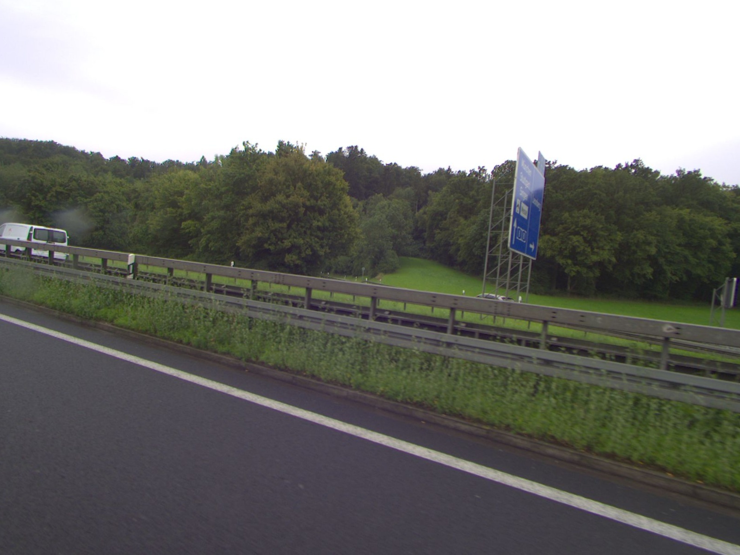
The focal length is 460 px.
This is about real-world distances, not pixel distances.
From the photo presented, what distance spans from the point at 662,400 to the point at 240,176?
38.3m

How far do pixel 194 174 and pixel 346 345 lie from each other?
58816 millimetres

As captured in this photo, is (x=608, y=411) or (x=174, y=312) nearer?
(x=608, y=411)

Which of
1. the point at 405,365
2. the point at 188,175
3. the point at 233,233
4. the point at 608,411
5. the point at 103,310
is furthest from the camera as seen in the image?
the point at 188,175

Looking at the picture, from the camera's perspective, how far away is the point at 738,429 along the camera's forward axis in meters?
5.07

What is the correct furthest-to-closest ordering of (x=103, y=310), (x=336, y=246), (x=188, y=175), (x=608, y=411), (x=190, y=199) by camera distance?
(x=188, y=175) > (x=190, y=199) > (x=336, y=246) > (x=103, y=310) > (x=608, y=411)

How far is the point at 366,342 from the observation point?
274 inches

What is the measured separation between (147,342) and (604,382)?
25.4ft

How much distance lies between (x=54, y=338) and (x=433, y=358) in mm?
6490

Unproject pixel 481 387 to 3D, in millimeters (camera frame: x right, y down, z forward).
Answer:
(1505, 1442, 6285)

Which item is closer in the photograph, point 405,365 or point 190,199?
point 405,365

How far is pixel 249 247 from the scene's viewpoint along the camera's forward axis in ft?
120

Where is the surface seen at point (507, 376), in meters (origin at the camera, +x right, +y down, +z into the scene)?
(1.86, 1.30, 6.28)

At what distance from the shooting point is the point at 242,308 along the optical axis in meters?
8.52

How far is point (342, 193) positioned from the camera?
1491 inches

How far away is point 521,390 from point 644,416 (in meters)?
1.34

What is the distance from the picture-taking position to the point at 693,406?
5.20 metres

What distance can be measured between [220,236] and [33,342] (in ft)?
123

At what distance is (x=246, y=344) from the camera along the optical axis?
7.91 meters

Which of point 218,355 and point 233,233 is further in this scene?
point 233,233

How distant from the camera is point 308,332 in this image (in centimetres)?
750

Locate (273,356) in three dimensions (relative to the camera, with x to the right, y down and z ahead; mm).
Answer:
(-1565, 1227, 7261)

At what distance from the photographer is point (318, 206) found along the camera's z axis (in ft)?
120
